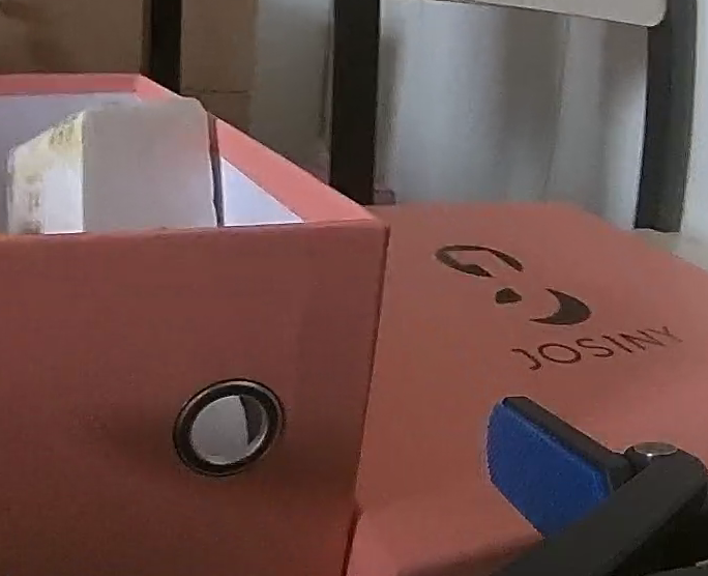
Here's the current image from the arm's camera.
Prompt: Point to a metal eyelet.
Response: 230,424

Prompt: Locate a white carton and estimate the distance from the camera (centimeters).
Response: 77,184, 28 centimeters

